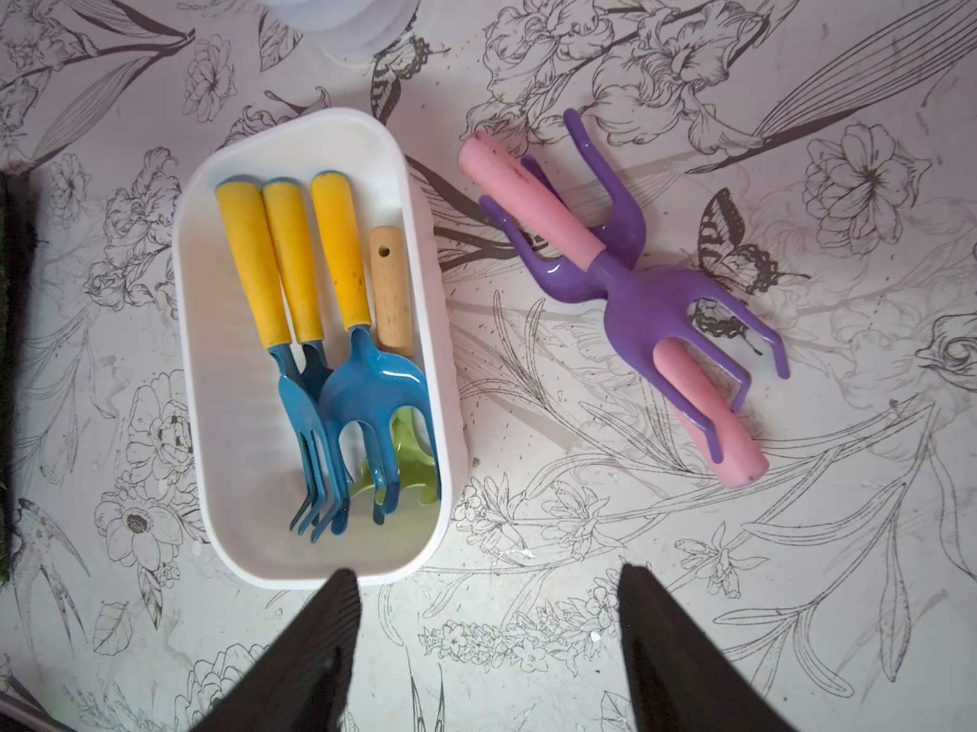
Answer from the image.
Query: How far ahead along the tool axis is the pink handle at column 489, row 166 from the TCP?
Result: Around 19.5 cm
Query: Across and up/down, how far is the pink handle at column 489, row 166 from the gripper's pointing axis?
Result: 0.2 cm left / 7.5 cm up
